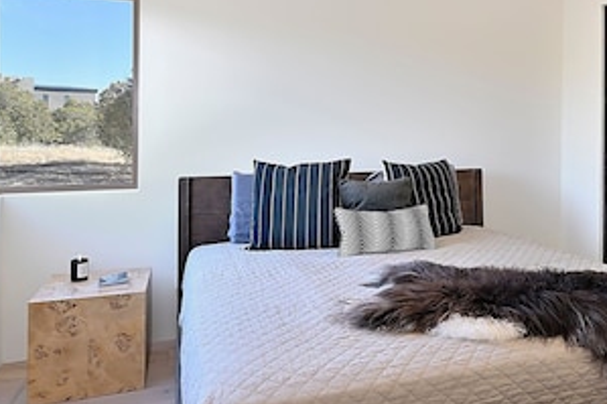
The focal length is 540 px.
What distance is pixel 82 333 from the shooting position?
271cm

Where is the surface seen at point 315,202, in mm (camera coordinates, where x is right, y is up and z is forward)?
(88, 7, 2964)

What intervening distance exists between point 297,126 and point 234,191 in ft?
1.94

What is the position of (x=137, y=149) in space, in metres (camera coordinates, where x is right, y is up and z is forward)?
(-0.91, 0.31, 3.30)

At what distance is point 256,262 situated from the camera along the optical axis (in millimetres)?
2665

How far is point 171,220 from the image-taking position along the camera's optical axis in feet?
11.1

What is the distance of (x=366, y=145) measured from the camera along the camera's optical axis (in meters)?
3.55

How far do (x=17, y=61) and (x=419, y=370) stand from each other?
275 centimetres

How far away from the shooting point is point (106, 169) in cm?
333

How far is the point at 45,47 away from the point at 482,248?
2593mm

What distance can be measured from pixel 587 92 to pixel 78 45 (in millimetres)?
3340

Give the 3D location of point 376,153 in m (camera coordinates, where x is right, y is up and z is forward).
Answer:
(0.50, 0.33, 3.57)

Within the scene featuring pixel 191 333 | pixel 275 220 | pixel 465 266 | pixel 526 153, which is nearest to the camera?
pixel 191 333

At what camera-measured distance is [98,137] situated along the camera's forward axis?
130 inches

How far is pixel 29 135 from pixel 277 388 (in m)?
2.40

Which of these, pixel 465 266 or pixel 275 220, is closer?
pixel 465 266

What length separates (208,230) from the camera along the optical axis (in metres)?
3.28

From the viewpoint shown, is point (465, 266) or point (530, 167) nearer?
point (465, 266)

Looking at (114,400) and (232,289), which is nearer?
(232,289)

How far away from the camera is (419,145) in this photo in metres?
3.65

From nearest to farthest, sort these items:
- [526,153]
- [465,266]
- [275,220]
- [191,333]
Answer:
[191,333] < [465,266] < [275,220] < [526,153]

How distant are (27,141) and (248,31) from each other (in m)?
1.33

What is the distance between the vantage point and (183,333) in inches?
84.7
